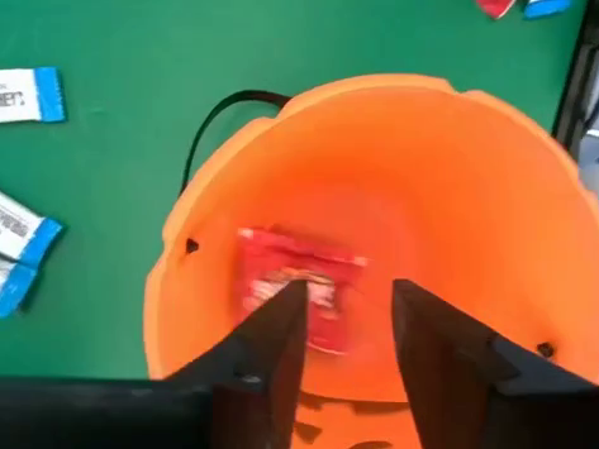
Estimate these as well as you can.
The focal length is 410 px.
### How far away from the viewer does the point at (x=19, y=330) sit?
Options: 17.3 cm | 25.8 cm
25.8 cm

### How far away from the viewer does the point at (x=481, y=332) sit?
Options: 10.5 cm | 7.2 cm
7.2 cm

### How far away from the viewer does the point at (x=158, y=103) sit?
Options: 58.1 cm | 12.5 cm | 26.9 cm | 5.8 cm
26.9 cm

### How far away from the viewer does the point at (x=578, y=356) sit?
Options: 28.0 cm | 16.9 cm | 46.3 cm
16.9 cm

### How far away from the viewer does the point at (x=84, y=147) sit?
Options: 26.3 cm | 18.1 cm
26.3 cm

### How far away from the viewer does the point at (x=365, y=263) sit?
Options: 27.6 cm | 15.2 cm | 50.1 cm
27.6 cm

